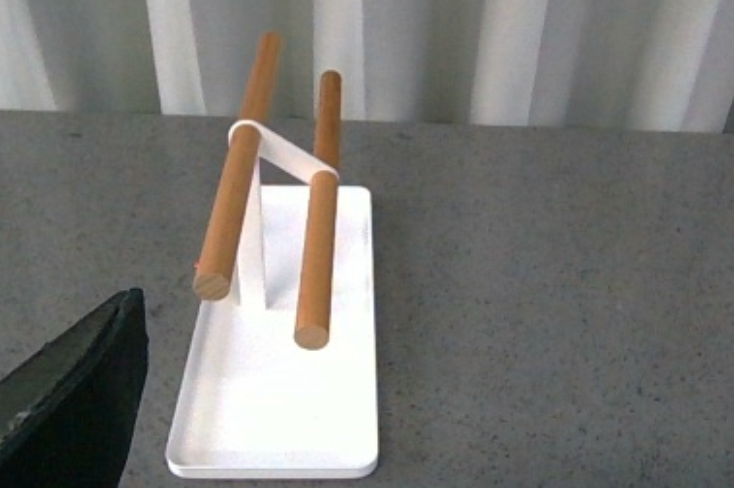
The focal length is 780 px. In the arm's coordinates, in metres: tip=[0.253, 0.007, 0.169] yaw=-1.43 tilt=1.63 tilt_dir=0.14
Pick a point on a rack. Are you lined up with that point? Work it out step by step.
Rack: at (274, 324)
Spot straight below the gripper: below the image
Gap right in the image ~ -0.069 m
Gap up in the image ~ 0.302 m
Image right, in the arm's axes = (cos(yaw), sin(yaw)) = (cos(-1.43), sin(-1.43)) = (0.140, -0.990)
Image up, in the arm's axes = (-sin(yaw), cos(yaw)) = (0.990, 0.140)
Move = gap right * image right + gap up * image up = -0.069 * (0.140, -0.990) + 0.302 * (0.990, 0.140) = (0.289, 0.111) m
New position = tip + move = (0.253, 0.007) + (0.289, 0.111) = (0.542, 0.118) m
Distance to move = sqrt(0.289**2 + 0.111**2) = 0.310 m
Lined up (within 0.02 m)? 0.310 >= 0.02, so no
